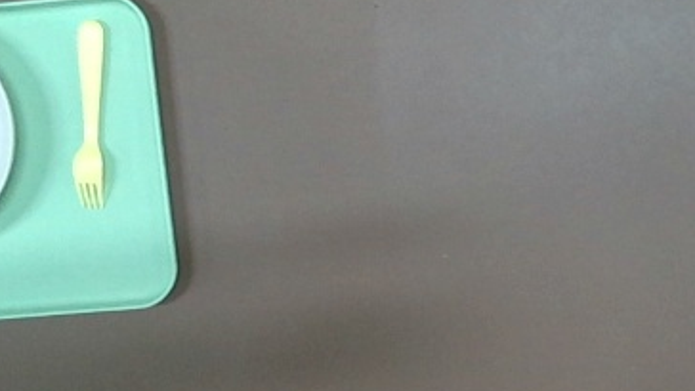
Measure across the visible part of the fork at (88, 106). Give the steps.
Real size: about 15.7 cm
Opposite edges: (88, 21), (88, 208)
Size in pixels = 208 - 21 = 187 px
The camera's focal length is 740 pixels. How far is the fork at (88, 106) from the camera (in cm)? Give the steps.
Distance from the camera = focal length * real size / size in pixels = 740 * 15.7 / 187 = 62.1 cm
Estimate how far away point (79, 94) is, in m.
0.618
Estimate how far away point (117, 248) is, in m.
0.626
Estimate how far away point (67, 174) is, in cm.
62.3
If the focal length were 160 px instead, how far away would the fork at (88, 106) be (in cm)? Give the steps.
Distance from the camera = focal length * real size / size in pixels = 160 * 15.7 / 187 = 13.4 cm
